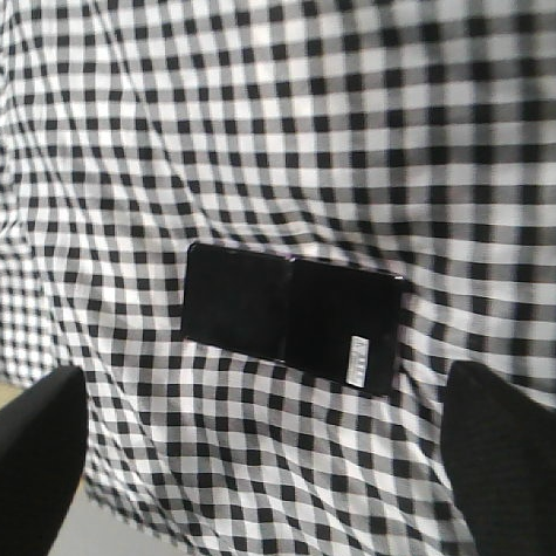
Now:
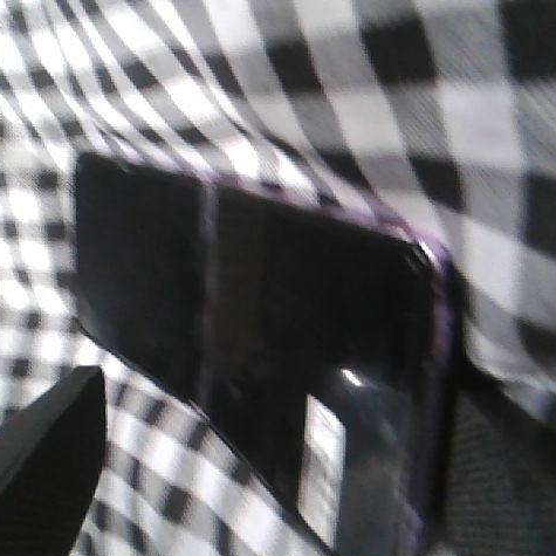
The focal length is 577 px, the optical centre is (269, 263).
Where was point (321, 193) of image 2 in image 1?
[350, 262]
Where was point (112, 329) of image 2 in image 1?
[218, 331]
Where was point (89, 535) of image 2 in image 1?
[207, 440]
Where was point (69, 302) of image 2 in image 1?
[173, 323]
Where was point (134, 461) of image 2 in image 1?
[236, 392]
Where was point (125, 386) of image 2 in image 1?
[222, 359]
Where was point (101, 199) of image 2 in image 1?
[211, 266]
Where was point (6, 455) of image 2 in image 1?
on the gripper
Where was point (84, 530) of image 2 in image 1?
[198, 440]
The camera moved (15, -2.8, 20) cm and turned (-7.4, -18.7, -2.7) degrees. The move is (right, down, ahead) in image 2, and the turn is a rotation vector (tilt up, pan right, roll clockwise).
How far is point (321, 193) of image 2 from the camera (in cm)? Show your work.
Same point in image 1: (350, 262)
Lens distortion: small
Corrected for the turn = (350, 262) rotated by (7.4, 18.7, 2.7) degrees = (563, 191)
Parallax in x = 563 - 321 = 242 px
Pixels from centre = 563 - 269 = 294 px
Depth = (focal length · move right - pixels from centre · move ahead) / parallax = (577 · 15 - 294 · 20) / 242 = (8655 - 5880) / 242 = 2775 / 242 = 11.5 cm
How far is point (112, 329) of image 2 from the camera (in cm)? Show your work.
Same point in image 1: (218, 331)
Lens distortion: small
Corrected for the turn = (218, 331) rotated by (7.4, 18.7, 2.7) degrees = (408, 258)
Parallax in x = 408 - 112 = 296 px
Pixels from centre = 408 - 269 = 139 px
Depth = (focal length · move right - pixels from centre · move ahead) / parallax = (577 · 15 - 139 · 20) / 296 = (8655 - 2780) / 296 = 5875 / 296 = 19.8 cm
